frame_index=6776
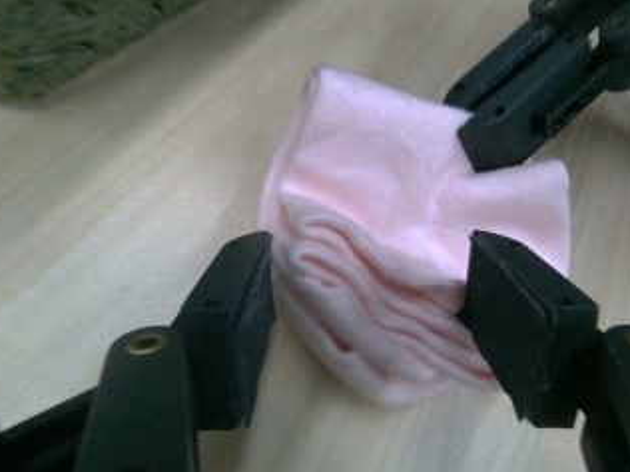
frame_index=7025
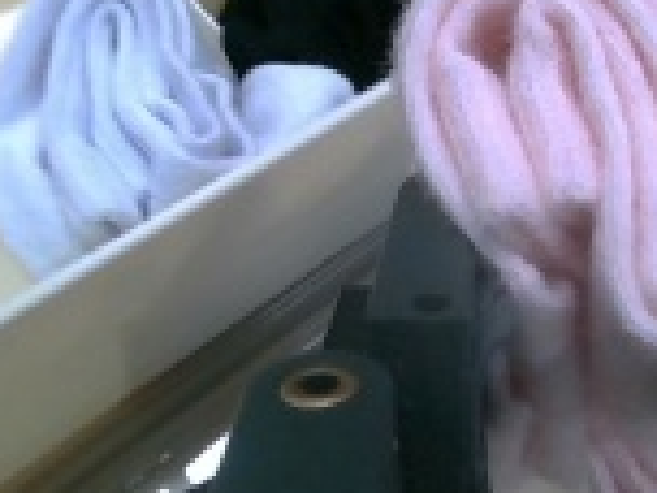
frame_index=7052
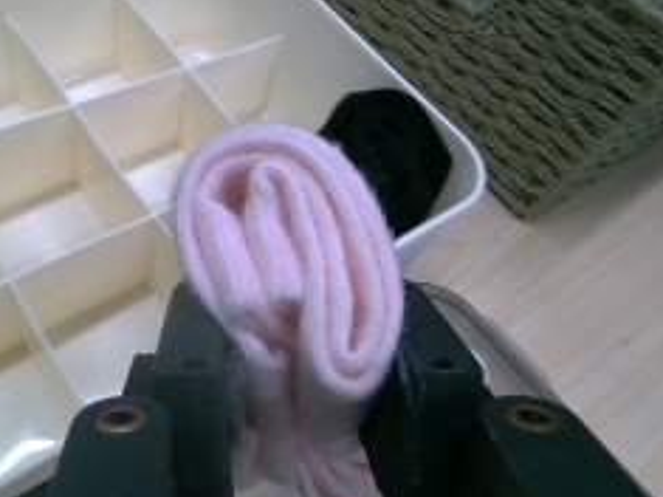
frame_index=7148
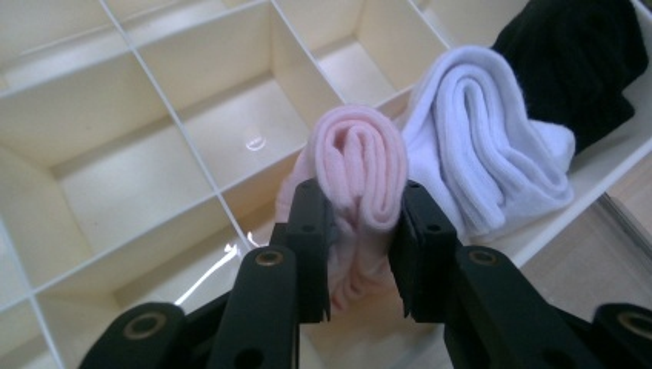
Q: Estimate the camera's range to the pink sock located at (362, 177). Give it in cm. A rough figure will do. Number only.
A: 9
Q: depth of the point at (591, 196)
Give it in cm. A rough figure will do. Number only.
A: 10
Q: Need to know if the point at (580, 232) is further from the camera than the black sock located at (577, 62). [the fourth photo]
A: Yes.
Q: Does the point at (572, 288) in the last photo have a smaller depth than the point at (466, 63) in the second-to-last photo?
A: Yes.
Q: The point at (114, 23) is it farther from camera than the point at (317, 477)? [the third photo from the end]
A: Yes.
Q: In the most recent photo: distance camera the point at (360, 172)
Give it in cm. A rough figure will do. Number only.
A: 9
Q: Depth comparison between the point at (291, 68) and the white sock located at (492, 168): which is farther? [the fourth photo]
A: point at (291, 68)
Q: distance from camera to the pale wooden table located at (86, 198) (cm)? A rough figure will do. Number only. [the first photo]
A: 12
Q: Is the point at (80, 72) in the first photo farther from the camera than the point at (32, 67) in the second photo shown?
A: No.
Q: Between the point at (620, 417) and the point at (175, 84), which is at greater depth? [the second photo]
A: point at (175, 84)
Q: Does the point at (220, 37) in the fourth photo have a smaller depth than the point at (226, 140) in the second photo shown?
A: Yes.
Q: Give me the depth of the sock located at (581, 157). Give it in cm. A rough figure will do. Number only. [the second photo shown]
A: 8
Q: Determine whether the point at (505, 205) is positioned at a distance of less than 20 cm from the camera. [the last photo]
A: Yes.
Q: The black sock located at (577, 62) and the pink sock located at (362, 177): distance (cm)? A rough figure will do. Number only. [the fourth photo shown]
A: 10
